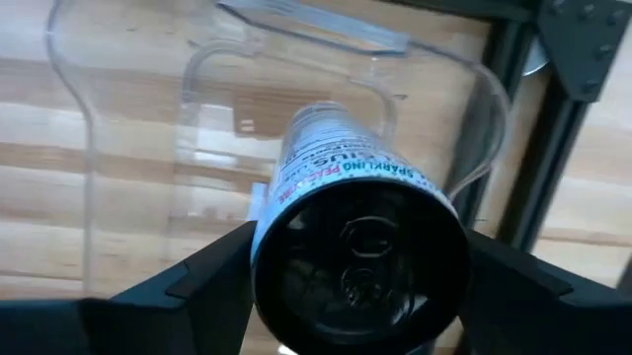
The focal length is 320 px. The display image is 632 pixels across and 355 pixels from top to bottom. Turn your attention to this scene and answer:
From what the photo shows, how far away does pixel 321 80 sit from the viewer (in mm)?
214

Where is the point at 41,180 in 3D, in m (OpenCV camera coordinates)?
(-0.197, 0.003, 0.222)

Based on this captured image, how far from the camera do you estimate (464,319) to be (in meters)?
0.087

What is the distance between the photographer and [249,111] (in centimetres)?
21.8

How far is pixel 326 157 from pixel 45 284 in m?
0.283

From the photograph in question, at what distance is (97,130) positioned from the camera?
214 mm

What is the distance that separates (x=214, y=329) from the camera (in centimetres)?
6.9

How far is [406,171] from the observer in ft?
0.271

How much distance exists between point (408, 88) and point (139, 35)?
0.177 m

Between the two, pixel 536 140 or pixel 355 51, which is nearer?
pixel 355 51

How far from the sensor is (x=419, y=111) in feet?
0.740

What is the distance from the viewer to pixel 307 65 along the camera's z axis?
0.690ft

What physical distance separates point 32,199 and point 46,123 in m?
0.059

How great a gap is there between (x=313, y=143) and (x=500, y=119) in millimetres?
174

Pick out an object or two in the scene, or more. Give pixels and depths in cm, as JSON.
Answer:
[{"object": "white printed soda can", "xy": [360, 237], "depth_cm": 8.3}]

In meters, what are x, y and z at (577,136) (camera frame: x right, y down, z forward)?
(0.179, -0.029, 0.222)

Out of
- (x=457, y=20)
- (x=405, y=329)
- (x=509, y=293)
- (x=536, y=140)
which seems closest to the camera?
(x=509, y=293)

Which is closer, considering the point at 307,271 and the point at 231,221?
the point at 307,271
